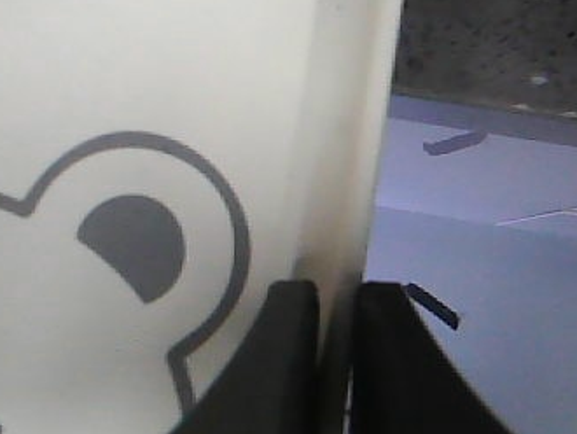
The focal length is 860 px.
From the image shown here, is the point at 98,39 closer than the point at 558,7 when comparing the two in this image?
Yes

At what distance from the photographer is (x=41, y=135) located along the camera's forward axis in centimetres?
14.2

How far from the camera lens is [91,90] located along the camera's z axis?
0.464ft

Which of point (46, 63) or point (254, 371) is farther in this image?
point (46, 63)

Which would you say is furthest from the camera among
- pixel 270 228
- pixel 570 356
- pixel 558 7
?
pixel 570 356

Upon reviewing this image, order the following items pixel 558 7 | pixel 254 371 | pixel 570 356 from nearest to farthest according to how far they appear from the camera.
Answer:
pixel 254 371, pixel 558 7, pixel 570 356

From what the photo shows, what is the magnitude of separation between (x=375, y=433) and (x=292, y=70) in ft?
0.223

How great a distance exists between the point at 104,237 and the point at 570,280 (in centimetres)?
97.2

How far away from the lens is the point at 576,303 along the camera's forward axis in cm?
104.0

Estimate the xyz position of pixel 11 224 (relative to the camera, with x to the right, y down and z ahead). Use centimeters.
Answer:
(-4.4, 0.1, 14.3)

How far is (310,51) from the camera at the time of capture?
0.139m

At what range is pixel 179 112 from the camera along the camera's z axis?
14.0cm

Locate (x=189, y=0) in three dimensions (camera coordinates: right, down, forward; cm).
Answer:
(-1.6, -3.5, 14.0)

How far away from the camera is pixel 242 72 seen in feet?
0.459

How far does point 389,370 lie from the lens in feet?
0.304

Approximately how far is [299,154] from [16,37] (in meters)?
0.050

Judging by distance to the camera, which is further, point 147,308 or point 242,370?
point 147,308

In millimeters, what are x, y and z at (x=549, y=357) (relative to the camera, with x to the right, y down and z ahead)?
(312, 167, 1044)

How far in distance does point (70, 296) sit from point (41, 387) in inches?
0.58

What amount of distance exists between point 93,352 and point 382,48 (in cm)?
6.6

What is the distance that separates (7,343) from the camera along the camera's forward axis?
0.143 meters

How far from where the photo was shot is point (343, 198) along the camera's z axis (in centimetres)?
13.7
